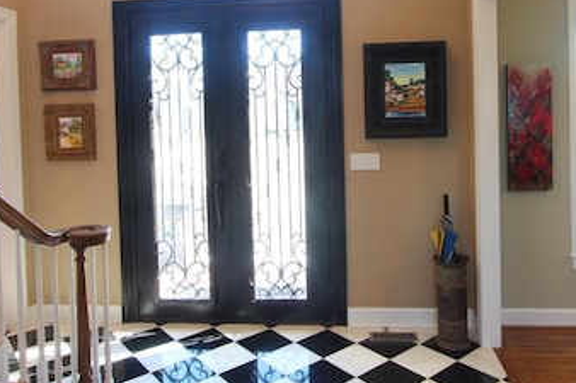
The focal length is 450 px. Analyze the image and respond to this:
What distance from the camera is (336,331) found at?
3.29 metres

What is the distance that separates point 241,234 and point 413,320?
1.36 metres

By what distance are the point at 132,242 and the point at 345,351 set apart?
5.53 feet

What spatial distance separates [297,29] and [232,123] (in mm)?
810

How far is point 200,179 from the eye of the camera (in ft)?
10.9

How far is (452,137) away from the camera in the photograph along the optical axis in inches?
120

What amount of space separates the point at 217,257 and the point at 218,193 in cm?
47

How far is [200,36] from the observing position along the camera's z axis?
3.13m

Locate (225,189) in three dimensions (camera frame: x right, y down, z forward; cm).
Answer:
(-43, -3, 328)

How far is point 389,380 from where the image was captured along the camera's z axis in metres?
2.71

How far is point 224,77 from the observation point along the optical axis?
3154 millimetres

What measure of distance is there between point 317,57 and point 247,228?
1325 millimetres

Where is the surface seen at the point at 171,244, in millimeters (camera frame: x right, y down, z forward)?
(-837, 359, 3442)

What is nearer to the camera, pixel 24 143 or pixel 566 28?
pixel 566 28

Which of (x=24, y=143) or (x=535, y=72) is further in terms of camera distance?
(x=24, y=143)

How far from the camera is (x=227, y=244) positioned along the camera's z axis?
3.35m

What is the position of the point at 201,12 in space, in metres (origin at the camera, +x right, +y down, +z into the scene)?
(-0.61, -1.28, 3.08)

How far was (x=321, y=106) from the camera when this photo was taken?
10.2 feet

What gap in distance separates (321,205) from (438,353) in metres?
1.20

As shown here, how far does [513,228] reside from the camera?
3.20 metres
